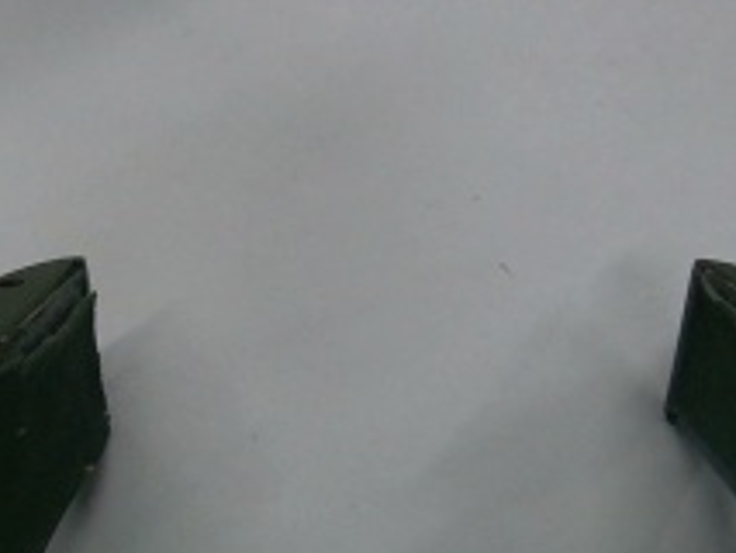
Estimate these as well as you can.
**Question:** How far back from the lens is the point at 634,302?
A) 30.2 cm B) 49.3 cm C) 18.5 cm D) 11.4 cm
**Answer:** D)

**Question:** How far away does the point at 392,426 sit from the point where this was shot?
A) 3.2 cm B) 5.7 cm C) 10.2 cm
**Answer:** C)

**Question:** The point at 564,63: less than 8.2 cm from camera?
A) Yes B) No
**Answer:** B)

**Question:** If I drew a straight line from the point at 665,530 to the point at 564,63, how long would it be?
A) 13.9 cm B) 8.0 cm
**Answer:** B)

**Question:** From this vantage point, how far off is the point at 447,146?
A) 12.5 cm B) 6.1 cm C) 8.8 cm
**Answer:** A)

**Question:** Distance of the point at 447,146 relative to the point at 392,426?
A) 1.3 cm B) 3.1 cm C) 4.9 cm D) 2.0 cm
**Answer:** C)

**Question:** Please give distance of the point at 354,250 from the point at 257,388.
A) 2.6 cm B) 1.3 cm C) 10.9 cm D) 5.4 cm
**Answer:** A)

